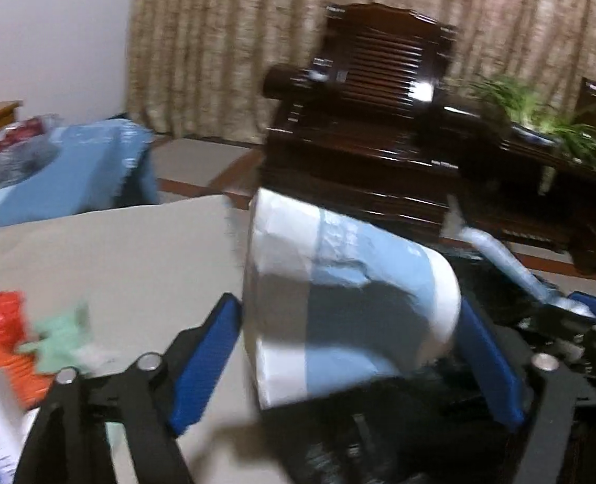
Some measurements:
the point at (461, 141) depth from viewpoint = 105.3 cm
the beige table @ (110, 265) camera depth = 35.3 cm
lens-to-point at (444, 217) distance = 116.3 cm
